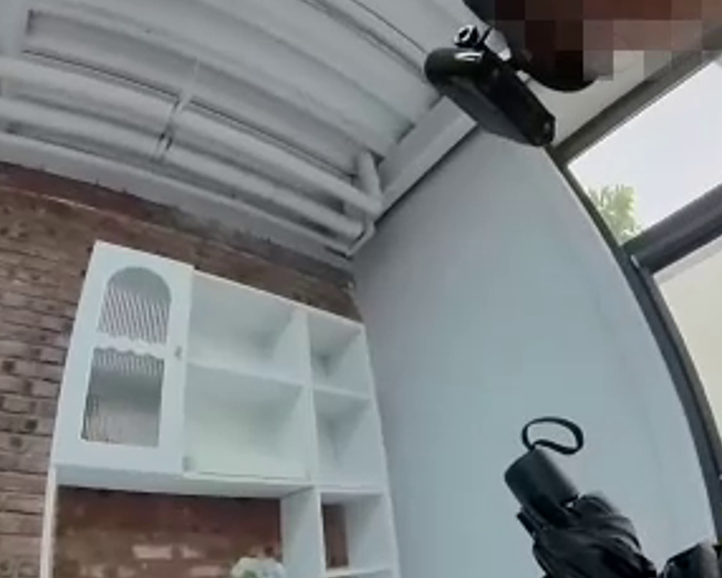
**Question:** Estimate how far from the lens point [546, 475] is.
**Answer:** Around 9.7 inches

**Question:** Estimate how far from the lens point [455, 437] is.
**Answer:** Around 56.6 inches

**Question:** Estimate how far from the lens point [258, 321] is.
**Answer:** Around 54.6 inches

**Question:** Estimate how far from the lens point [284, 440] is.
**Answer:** Around 45.7 inches

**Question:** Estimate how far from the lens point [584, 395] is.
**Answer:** Around 46.2 inches

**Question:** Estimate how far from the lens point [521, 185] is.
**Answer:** Around 65.9 inches

